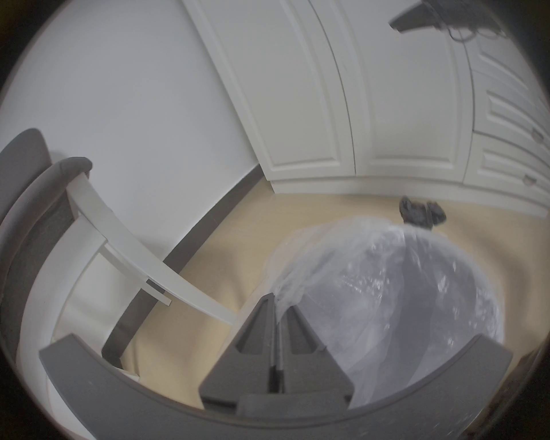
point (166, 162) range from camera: 20 in.
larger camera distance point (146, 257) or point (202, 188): Point (202, 188).
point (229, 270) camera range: 19 in.
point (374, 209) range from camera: 18 in.
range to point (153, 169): 19 in.
